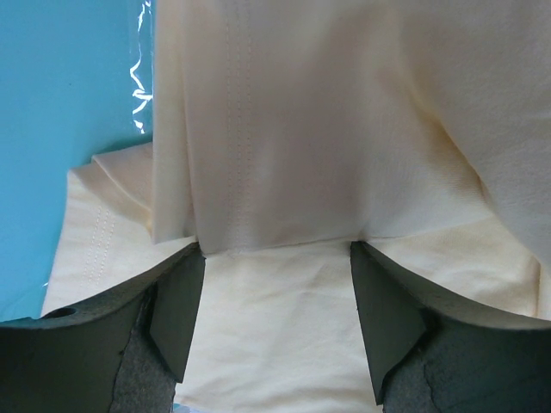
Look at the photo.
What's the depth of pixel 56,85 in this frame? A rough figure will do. Depth: 0.12 m.
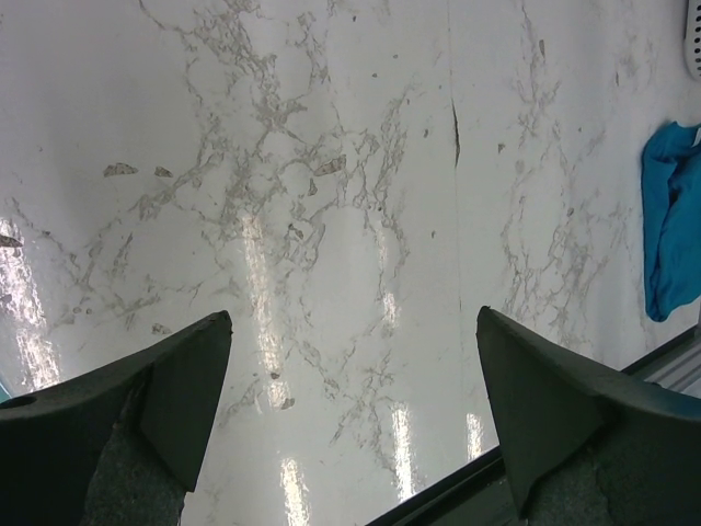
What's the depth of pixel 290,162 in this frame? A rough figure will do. Depth: 0.27 m.
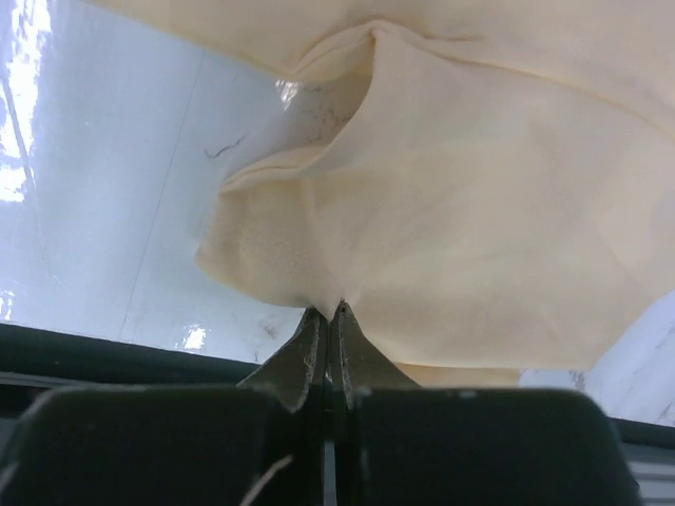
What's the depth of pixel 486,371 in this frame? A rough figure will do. Depth: 0.21 m.
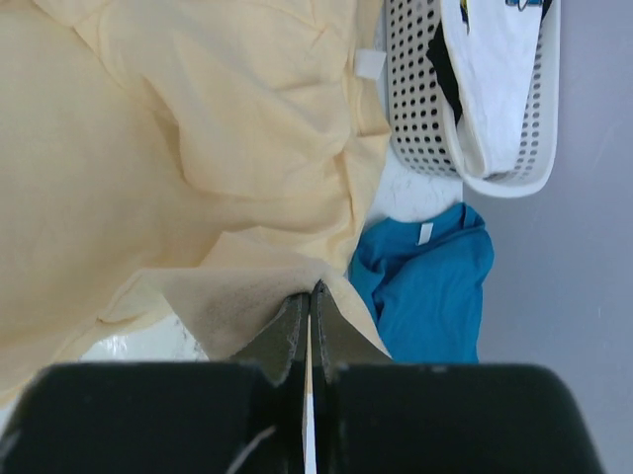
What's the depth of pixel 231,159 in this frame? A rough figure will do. Depth: 0.29 m.
